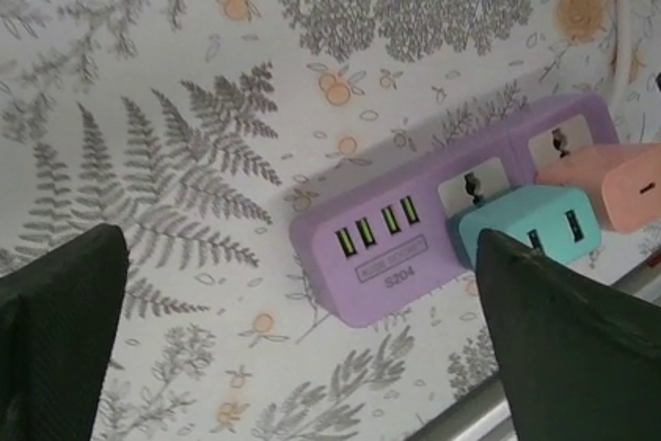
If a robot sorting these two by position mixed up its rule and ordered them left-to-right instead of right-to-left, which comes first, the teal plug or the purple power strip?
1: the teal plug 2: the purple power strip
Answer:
2: the purple power strip
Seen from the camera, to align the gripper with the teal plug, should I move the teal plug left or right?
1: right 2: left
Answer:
2: left
